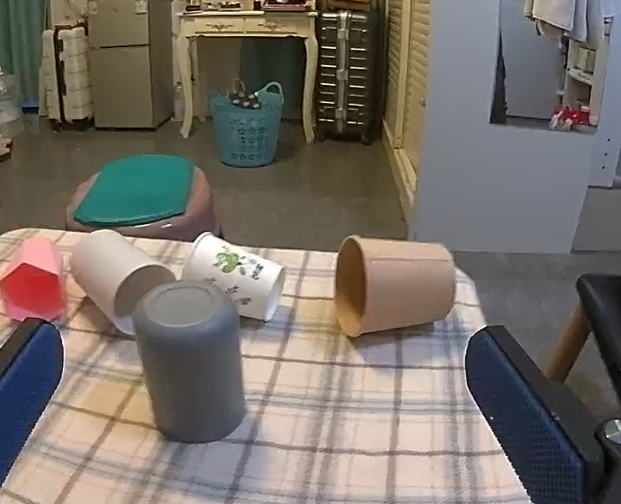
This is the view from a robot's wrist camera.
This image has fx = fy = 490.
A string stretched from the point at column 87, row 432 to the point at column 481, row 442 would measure 0.289 m.
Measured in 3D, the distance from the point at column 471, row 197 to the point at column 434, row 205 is 0.126 m.
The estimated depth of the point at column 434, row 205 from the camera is 1.544 m.
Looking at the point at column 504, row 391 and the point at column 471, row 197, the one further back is the point at column 471, row 197.
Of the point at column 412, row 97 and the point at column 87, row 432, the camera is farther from the point at column 412, row 97.
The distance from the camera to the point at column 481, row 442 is 0.328 m.
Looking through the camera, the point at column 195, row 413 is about 0.311 m away.
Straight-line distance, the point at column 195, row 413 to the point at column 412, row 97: 1.816 m.
